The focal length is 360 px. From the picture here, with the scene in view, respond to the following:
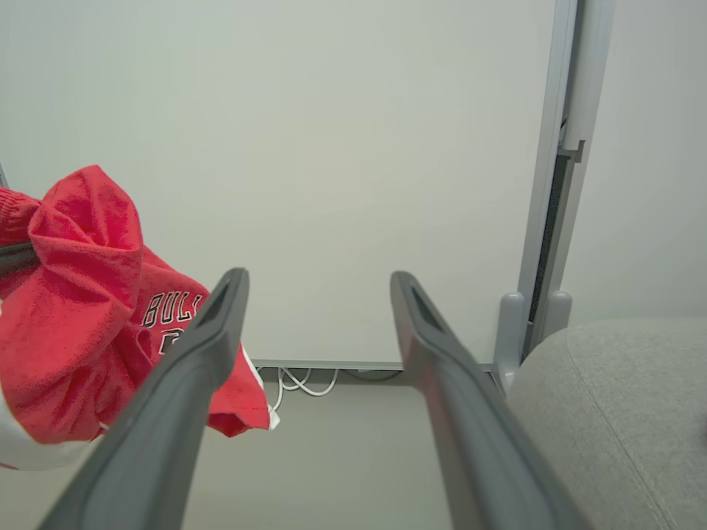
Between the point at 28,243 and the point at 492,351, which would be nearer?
the point at 28,243

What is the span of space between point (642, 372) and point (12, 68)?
0.963 metres

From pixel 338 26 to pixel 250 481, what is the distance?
29.11 inches

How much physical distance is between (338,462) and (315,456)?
0.043 meters

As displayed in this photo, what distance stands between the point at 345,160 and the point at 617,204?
44.3 cm

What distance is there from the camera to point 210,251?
2.184 ft

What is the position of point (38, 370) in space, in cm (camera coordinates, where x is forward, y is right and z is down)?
(13.4, -13.0, 4.4)

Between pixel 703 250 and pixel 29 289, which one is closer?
pixel 29 289

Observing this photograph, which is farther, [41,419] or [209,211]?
[209,211]

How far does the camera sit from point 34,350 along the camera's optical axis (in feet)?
0.449

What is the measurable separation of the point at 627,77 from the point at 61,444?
0.727 metres

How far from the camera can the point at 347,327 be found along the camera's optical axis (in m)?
0.723

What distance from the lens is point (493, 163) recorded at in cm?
58.4

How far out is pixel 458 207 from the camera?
616mm

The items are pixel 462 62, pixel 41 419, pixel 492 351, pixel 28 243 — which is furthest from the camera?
pixel 492 351

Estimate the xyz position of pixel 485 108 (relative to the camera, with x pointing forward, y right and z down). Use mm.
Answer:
(550, 196, -234)

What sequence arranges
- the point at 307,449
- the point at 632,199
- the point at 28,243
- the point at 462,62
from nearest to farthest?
the point at 28,243
the point at 462,62
the point at 632,199
the point at 307,449

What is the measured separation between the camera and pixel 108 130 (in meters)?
0.579

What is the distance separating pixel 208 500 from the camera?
566mm

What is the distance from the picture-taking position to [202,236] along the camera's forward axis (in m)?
0.655

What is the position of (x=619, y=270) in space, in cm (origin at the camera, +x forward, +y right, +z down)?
(64.9, 45.8, 1.0)

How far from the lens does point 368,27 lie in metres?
0.510

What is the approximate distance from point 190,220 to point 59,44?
349 mm
